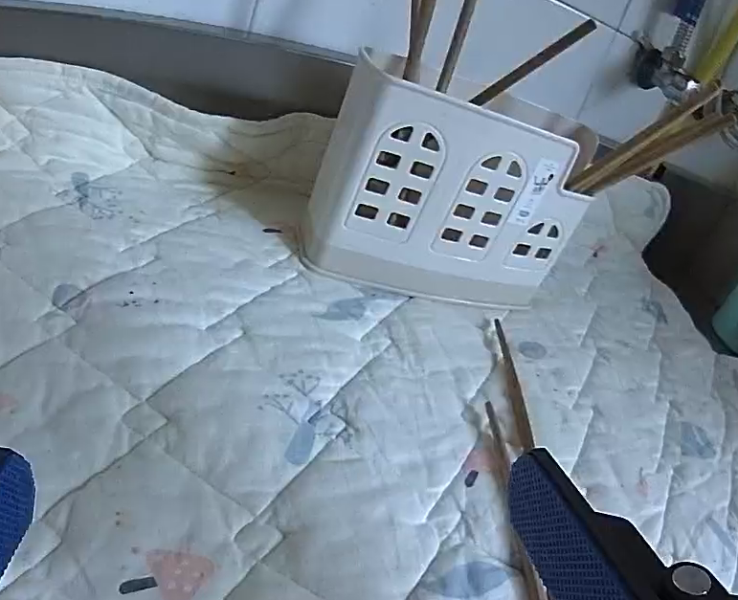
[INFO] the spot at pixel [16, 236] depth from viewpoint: 31 cm
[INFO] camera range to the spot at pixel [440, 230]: 39 cm
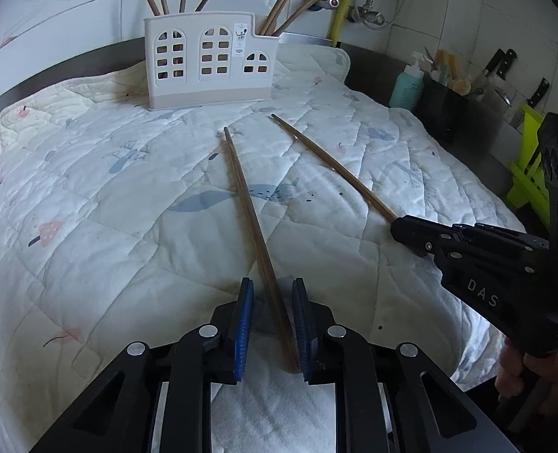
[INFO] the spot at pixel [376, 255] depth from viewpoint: 15 cm
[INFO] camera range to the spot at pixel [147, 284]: 12 cm
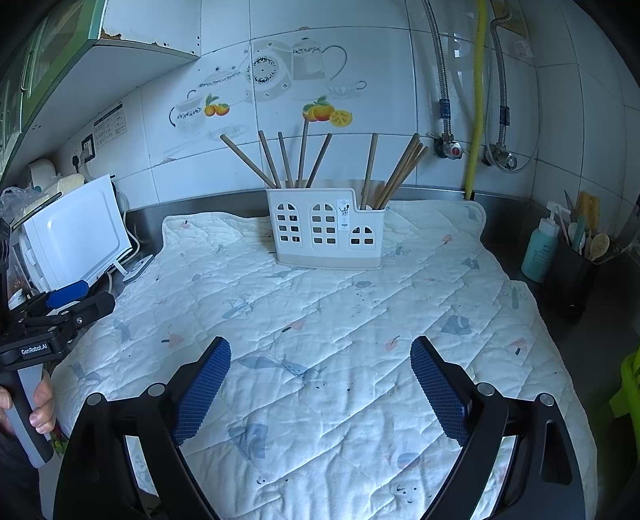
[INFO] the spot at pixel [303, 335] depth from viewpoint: 30 cm
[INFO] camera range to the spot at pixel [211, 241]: 56 cm
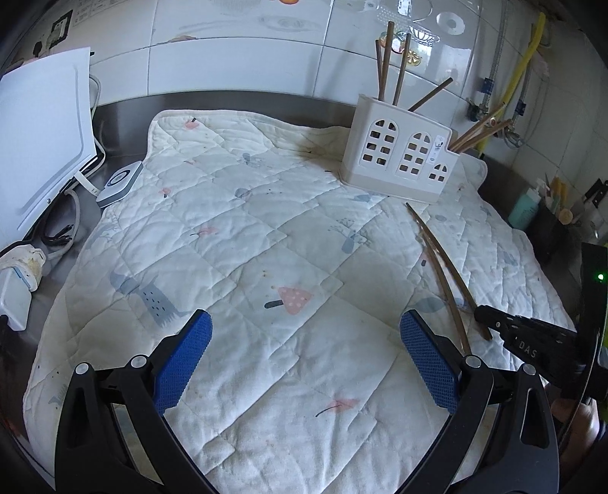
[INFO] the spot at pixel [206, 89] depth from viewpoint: 34 cm
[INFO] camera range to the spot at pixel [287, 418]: 12 cm
